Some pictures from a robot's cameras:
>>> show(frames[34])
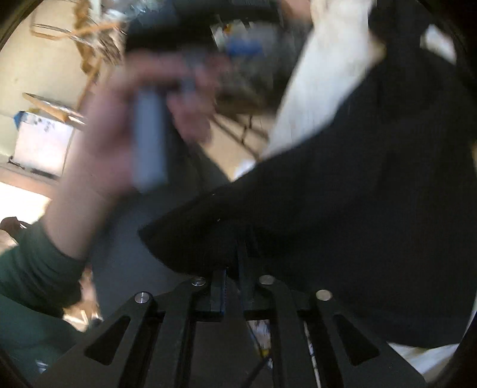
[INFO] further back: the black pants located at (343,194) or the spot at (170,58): the black pants located at (343,194)
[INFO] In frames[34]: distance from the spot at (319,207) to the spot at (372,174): 5.6 centimetres
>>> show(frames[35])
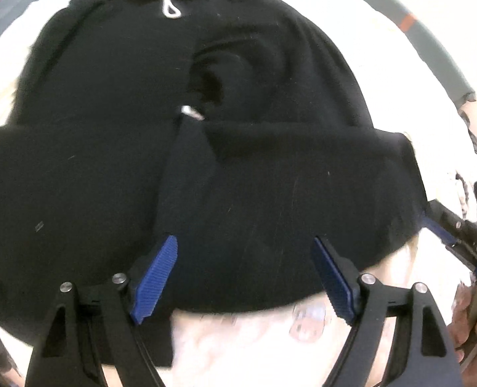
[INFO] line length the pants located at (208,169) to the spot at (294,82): 14.2 centimetres
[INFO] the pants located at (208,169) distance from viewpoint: 16.4 centimetres
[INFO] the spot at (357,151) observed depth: 19.8 centimetres
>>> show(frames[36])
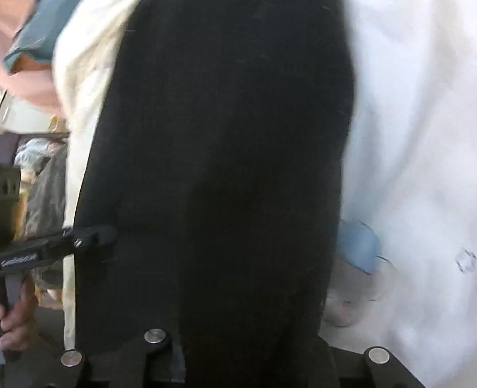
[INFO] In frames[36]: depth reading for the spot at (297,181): 11.4 centimetres
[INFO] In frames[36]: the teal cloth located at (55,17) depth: 39.0 centimetres
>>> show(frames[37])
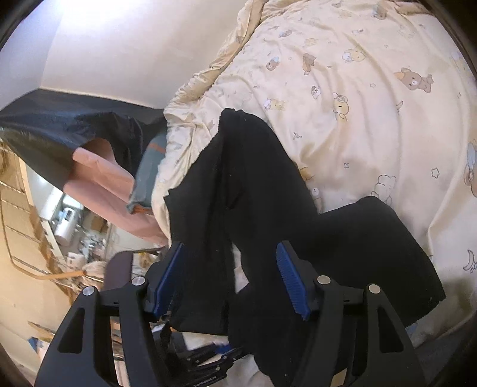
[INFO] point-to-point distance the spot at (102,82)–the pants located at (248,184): 180.6 centimetres
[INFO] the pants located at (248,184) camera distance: 35.8 centimetres
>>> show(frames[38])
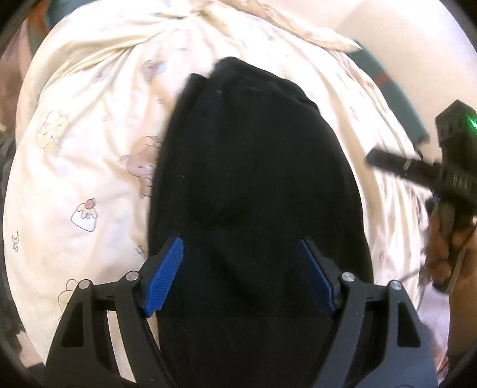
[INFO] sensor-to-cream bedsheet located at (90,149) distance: 13.3 centimetres
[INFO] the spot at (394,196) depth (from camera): 33.5 centimetres
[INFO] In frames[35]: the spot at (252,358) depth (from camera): 13.8 centimetres
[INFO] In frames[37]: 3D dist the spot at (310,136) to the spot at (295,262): 23.9 centimetres
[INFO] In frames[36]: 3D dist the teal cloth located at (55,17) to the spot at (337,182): 61.1 centimetres
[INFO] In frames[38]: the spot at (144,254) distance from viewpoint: 13.1 centimetres
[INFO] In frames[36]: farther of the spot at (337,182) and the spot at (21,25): the spot at (21,25)
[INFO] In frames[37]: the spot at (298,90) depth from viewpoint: 31.1 centimetres
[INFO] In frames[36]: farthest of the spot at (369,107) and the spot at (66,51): the spot at (66,51)
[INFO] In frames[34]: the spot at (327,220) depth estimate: 13.0 centimetres
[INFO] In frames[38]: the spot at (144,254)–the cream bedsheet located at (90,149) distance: 11.5 centimetres
